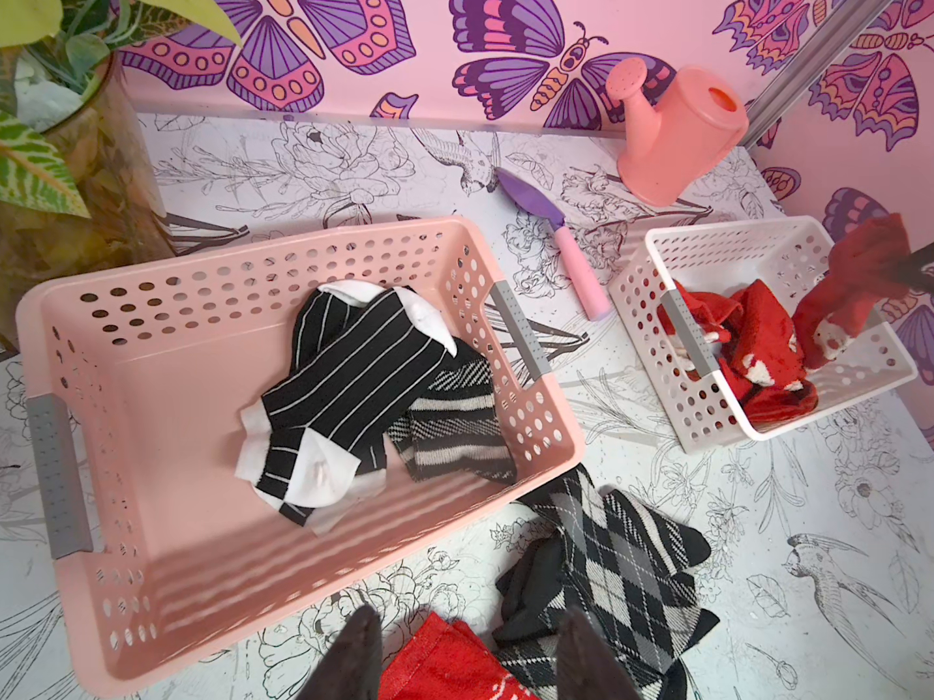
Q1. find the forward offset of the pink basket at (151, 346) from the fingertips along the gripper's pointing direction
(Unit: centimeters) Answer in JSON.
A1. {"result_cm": 23.2}

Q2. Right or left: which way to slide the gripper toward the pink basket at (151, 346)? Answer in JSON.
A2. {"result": "left"}

